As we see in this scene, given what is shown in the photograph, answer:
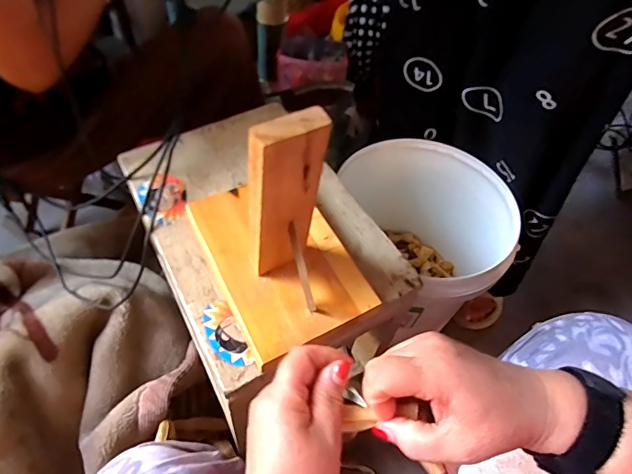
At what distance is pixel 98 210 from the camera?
0.902 metres

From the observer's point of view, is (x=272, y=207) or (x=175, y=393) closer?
(x=272, y=207)

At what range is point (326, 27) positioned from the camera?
140.6 cm

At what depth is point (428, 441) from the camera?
0.275 m

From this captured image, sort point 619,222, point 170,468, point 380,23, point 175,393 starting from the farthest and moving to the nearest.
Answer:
1. point 619,222
2. point 380,23
3. point 175,393
4. point 170,468

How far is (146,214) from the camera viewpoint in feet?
1.665

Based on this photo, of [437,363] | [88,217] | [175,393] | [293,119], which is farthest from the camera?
[88,217]

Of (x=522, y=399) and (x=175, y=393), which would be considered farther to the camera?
(x=175, y=393)

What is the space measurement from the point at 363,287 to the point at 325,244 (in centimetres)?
6.6

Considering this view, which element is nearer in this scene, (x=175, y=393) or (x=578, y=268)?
(x=175, y=393)

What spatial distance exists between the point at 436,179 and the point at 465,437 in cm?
62.1

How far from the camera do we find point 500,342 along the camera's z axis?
3.275 feet

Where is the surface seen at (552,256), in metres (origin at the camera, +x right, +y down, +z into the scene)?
(0.558, 0.045, 1.056)

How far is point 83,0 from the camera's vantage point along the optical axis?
0.515 m

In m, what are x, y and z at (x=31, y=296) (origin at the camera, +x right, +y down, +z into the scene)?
(-0.470, 0.099, 0.661)

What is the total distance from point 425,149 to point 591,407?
0.582m

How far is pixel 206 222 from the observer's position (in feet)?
1.554

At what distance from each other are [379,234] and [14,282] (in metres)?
0.608

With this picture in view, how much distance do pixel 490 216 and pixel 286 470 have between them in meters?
0.621

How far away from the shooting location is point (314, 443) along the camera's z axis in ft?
0.888

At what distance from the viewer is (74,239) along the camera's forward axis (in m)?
0.809

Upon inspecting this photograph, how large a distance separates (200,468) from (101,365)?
30.4 centimetres

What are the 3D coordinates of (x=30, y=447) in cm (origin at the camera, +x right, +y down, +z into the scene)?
(-37.1, 27.3, 52.1)
